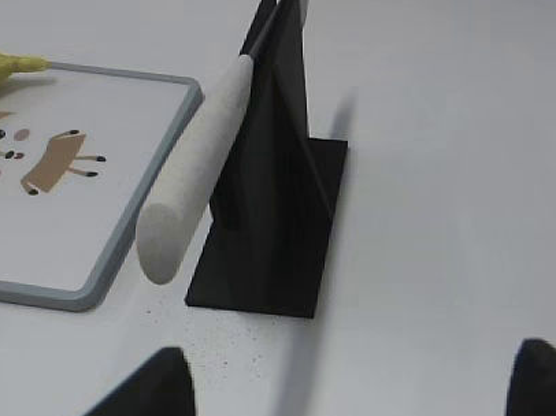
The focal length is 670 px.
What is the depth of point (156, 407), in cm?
9.9
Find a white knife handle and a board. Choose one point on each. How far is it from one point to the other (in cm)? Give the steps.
White knife handle: at (177, 200), depth ~ 25.8 cm
Board: at (37, 177), depth ~ 46.8 cm
Difference across the image ~ 15.7 cm
Depth difference = 46.8 - 25.8 = 21.0 cm
Distance = sqrt(difference across the image**2 + depth difference**2) = sqrt(15.7**2 + 21.0**2) = 26.2 cm
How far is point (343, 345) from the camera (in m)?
0.391
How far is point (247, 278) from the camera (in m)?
0.383
